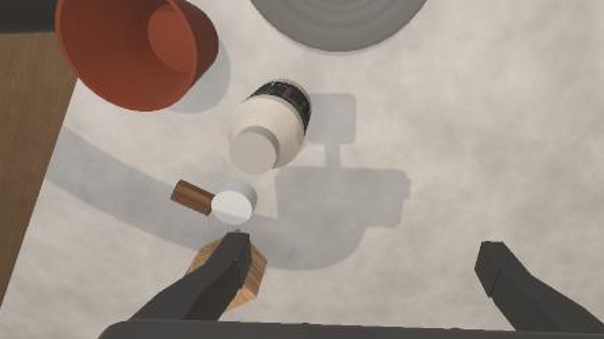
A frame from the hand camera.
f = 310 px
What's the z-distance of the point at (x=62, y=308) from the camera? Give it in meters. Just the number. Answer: 0.470
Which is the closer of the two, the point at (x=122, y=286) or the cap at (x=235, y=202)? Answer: cap at (x=235, y=202)
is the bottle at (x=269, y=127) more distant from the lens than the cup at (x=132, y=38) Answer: no
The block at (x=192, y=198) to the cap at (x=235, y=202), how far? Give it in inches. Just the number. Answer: 2.0
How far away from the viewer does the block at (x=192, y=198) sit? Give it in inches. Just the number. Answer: 13.8
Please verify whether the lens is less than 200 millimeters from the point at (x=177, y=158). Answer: no
